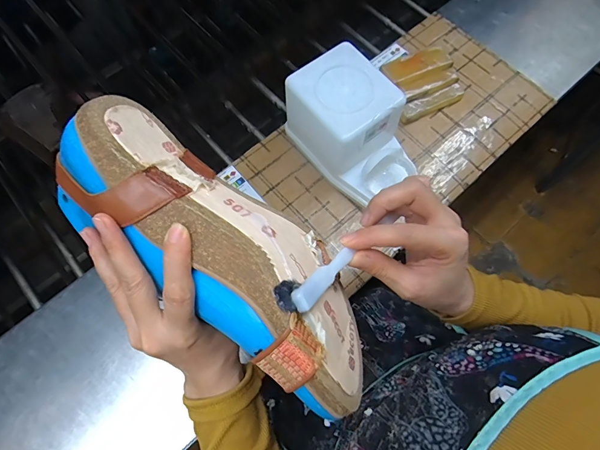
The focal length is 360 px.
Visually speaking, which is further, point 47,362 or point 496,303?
point 47,362

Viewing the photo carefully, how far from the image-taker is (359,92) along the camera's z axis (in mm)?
397

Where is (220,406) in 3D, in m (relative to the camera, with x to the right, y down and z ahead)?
(-0.062, 0.140, 0.276)

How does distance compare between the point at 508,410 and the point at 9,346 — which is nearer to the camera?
the point at 508,410

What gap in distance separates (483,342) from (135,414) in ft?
1.180

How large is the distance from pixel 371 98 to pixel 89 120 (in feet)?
0.930

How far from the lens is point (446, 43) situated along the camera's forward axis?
0.555 meters

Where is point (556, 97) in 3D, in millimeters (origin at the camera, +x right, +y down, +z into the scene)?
(373, -186, 517)

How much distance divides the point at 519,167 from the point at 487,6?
0.940 m

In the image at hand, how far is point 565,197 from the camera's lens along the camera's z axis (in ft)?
4.460

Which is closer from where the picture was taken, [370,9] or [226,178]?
[226,178]

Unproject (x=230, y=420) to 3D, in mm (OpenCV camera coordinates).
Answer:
(-54, 153, 278)

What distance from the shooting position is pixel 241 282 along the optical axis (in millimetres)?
207

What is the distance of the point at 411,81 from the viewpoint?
48.8cm

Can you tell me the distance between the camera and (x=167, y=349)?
0.235 meters

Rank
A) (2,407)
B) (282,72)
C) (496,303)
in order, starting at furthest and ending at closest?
(282,72) > (2,407) > (496,303)

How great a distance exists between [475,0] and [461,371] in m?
0.616

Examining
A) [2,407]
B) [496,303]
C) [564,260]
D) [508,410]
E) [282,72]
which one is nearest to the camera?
[508,410]

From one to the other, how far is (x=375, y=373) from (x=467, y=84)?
426 mm

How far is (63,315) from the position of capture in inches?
16.61

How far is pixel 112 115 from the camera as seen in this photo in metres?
0.224

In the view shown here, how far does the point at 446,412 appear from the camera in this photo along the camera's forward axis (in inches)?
8.93

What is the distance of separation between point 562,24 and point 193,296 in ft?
2.308
